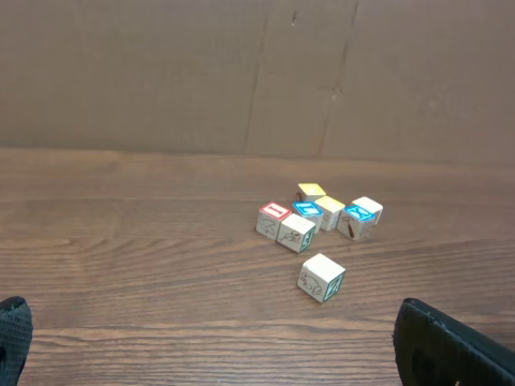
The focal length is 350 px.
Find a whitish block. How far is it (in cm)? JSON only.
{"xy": [321, 277], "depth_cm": 32.7}
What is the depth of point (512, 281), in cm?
38.7
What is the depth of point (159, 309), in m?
0.313
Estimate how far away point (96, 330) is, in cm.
28.6
